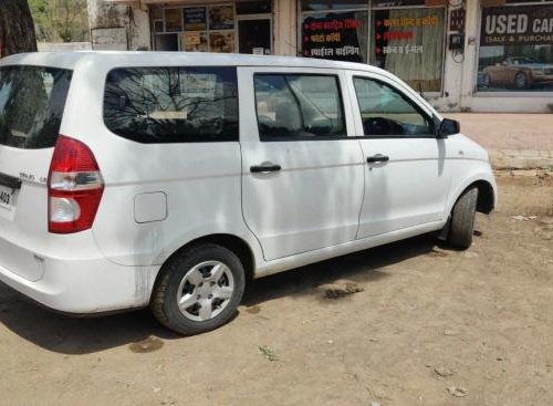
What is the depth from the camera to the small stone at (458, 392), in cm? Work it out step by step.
Opposite edges: (447, 389), (467, 394)
Physical size parallel to the image plane ≈ 11.6 cm
Apparent size = √((467 - 447)² + (394 - 389)²) = 21 px
Focal length ≈ 620 px
Distance = focal length × physical size / apparent size = 620 × 11.6 / 21 = 342.5 cm
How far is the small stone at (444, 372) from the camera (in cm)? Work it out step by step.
Opposite edges: (433, 369), (454, 373)
Physical size parallel to the image plane ≈ 12.3 cm
Apparent size = √((454 - 433)² + (373 - 369)²) = 21 px
Distance = focal length × physical size / apparent size = 620 × 12.3 / 21 = 363.1 cm
